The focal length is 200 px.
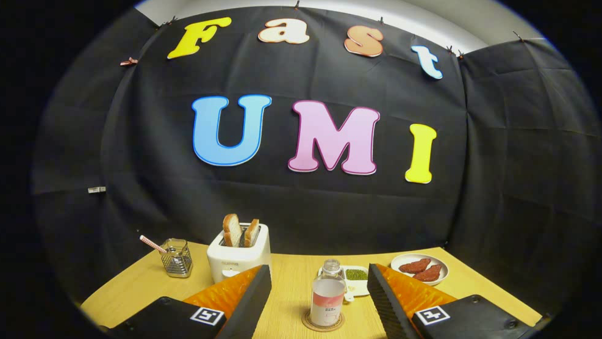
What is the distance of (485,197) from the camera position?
0.709 m

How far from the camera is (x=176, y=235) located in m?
0.665

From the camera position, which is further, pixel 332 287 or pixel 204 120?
pixel 204 120

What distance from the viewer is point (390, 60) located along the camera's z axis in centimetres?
77.6

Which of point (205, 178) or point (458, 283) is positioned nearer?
point (458, 283)

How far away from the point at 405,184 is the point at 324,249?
473 millimetres

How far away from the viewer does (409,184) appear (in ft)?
2.573

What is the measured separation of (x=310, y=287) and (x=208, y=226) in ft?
1.529

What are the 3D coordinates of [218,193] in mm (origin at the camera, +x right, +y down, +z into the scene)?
(-307, 94, 694)

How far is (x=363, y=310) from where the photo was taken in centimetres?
33.7

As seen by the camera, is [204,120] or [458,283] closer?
[458,283]

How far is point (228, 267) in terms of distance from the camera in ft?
1.095

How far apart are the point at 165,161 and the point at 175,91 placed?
1.108 feet

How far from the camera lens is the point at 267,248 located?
46.7 cm

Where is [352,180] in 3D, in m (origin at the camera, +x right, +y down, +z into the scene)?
(0.199, 0.047, 0.750)

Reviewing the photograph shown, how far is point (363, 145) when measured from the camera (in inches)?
29.68

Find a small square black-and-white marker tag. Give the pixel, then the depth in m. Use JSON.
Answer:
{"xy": [207, 316], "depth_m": 0.057}

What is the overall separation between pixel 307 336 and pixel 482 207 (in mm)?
1079
